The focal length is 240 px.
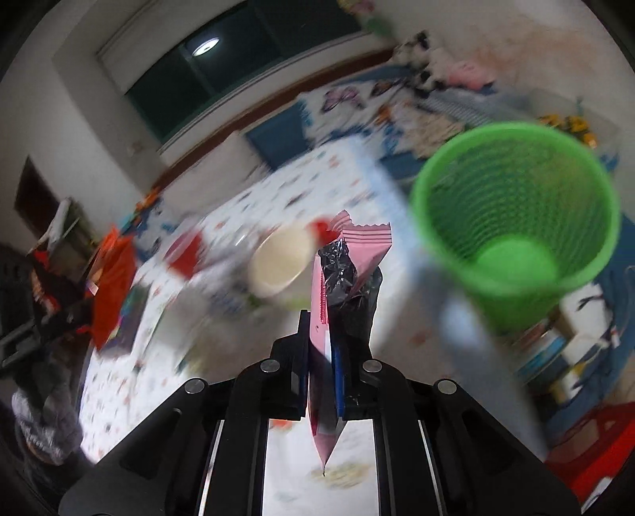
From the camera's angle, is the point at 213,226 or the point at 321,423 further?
the point at 213,226

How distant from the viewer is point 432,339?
18.6cm

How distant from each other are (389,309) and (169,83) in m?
2.38

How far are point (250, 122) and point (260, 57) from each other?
758 mm

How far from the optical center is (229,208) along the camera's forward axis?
593 millimetres

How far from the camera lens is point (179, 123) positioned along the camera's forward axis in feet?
5.50

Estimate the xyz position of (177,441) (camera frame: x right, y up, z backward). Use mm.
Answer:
(-37, -48, -41)

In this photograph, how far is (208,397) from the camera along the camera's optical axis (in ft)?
0.21

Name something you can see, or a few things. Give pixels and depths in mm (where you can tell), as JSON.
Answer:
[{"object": "green mesh plastic basket", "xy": [516, 214]}, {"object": "blurred cream paper cup", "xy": [278, 262], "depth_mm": 223}, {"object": "glossy pink wrapper", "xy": [357, 250]}]

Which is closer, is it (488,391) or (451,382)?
(451,382)

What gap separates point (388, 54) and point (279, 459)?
183.8 cm

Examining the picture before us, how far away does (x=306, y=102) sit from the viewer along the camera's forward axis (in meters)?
1.04

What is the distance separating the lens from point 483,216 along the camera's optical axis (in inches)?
14.22

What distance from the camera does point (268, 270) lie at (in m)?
0.22

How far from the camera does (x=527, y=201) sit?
30.0 centimetres

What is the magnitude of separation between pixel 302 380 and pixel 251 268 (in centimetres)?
16.2

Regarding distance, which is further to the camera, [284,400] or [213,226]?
[213,226]

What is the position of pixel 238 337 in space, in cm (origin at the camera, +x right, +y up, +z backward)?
(-10.4, -10.5, -29.1)
